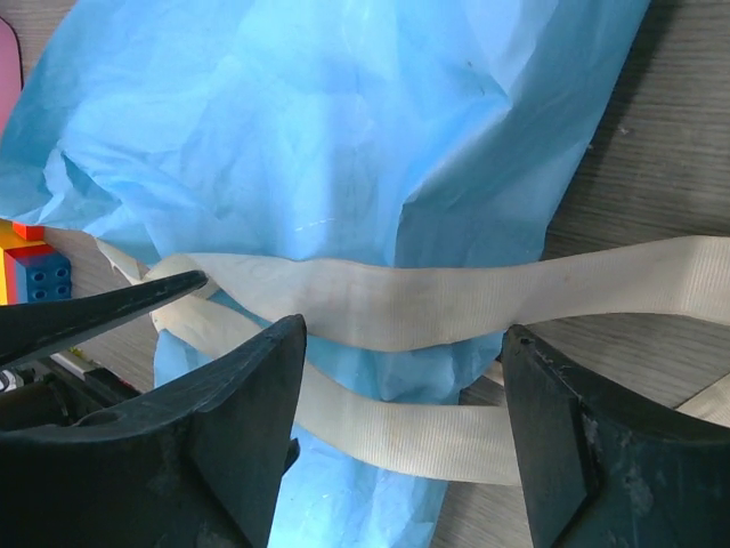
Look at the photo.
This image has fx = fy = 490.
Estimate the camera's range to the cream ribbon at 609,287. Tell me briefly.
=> The camera is 5.8 inches from the cream ribbon at 609,287.
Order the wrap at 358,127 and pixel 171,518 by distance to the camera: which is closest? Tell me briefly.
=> Looks like pixel 171,518.
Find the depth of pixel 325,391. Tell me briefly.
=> 6.5 inches from the camera.
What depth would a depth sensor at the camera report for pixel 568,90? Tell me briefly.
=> Pixel 568,90 sits about 4.6 inches away.
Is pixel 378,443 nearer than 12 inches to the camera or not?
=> Yes.
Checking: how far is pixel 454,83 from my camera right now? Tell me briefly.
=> It's about 4.8 inches away.
